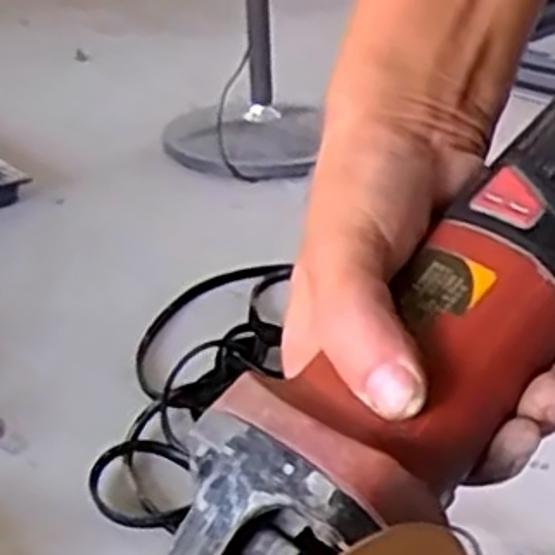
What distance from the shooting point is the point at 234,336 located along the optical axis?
157.0 centimetres

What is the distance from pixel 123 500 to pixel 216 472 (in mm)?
1052

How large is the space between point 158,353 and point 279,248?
55.3 cm

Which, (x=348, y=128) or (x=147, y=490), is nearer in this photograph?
(x=348, y=128)

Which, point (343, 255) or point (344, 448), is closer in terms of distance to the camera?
point (344, 448)

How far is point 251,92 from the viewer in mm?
2385

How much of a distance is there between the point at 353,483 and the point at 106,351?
5.048 ft

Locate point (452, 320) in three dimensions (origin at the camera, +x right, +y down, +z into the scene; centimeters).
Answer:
(5.0, 1.2, 29.0)

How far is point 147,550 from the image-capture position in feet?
3.941

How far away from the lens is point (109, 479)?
131.1cm

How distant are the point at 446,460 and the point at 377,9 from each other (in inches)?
6.16

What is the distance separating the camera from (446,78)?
0.349 m

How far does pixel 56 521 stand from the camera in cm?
124.1

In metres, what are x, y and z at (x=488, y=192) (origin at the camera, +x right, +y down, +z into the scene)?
(0.066, -0.026, 0.317)

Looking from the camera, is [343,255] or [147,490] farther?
[147,490]

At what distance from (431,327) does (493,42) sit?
12.4cm

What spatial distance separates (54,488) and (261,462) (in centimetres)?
109.9

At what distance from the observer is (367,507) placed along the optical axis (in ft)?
0.844

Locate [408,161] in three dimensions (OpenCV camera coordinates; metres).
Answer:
(0.042, -0.036, 0.323)

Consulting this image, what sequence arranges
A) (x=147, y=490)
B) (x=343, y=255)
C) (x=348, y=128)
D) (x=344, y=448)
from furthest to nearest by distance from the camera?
(x=147, y=490) > (x=348, y=128) > (x=343, y=255) > (x=344, y=448)

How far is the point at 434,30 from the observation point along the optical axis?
35.0 centimetres

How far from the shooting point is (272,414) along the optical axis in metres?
0.275

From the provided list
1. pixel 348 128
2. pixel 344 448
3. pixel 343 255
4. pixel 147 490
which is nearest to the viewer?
pixel 344 448
